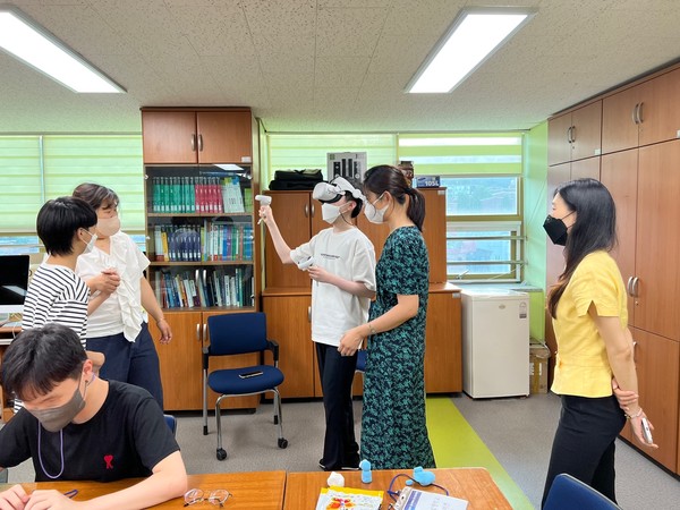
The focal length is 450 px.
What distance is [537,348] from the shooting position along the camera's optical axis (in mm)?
4102

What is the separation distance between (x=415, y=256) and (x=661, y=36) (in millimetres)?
1869

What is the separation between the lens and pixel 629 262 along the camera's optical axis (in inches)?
123

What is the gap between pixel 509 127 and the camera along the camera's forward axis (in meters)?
4.53

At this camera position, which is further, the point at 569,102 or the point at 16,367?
the point at 569,102

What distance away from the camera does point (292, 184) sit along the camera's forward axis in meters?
4.11

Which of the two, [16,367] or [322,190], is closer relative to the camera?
[16,367]

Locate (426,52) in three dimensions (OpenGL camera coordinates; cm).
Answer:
(49, 114, -252)

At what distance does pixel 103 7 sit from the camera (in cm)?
198

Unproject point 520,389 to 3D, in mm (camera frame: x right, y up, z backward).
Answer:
(1599, -1188, -3953)

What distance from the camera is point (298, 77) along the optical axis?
2.92 metres

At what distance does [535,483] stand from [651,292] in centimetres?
143

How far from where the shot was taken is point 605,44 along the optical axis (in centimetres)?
246

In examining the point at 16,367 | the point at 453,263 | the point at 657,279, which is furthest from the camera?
the point at 453,263

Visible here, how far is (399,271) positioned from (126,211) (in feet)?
12.2

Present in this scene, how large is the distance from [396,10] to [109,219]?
1698 millimetres

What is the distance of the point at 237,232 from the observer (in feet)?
12.7

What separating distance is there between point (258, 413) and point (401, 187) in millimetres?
2572

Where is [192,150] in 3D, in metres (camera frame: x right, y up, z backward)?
(-1.22, 0.86, -3.67)

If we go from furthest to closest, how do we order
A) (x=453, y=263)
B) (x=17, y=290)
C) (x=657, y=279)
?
(x=453, y=263) > (x=17, y=290) > (x=657, y=279)

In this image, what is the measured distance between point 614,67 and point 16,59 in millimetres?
3579

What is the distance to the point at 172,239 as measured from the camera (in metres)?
3.78

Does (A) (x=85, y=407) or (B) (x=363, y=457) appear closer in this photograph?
(A) (x=85, y=407)
